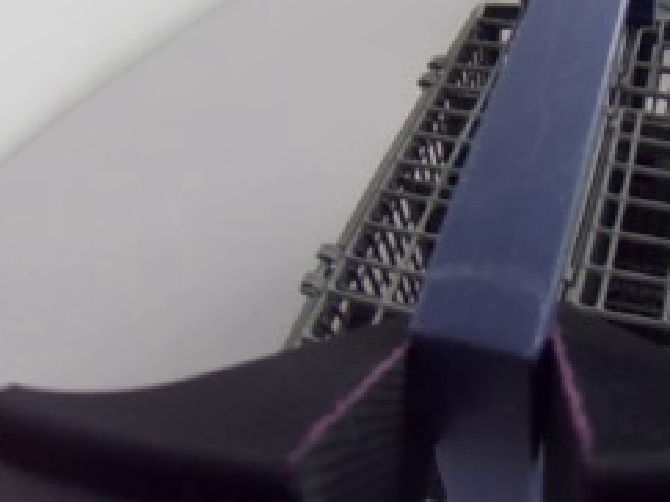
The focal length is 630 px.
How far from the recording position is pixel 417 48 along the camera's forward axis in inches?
17.85

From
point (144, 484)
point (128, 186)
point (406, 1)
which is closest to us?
point (144, 484)

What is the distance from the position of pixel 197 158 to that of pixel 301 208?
4.07 inches

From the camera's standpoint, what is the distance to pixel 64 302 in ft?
1.265

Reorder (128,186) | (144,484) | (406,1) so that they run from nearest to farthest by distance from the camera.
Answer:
(144,484)
(128,186)
(406,1)

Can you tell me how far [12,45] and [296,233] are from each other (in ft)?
1.058

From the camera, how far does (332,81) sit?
45.2 cm

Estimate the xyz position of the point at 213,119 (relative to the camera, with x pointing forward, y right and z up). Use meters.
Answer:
(0.460, -0.094, 0.094)

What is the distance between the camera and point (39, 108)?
0.522 meters

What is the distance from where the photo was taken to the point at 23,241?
0.434 meters

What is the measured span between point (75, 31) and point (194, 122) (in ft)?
0.542

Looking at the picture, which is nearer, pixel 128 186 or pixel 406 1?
pixel 128 186

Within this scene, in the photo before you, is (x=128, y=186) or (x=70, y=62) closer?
(x=128, y=186)

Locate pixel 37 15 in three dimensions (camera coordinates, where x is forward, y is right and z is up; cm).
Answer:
(47.3, -27.0, 18.5)

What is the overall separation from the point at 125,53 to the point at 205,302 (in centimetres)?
31.1

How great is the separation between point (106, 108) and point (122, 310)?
0.714ft

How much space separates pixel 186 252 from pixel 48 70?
0.855 feet

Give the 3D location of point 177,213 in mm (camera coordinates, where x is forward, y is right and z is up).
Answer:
(407, -105, 22)

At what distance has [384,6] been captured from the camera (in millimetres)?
502

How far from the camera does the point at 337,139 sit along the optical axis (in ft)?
1.349

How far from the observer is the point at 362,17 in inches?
19.62

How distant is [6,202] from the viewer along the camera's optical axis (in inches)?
18.41

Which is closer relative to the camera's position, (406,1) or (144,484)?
(144,484)
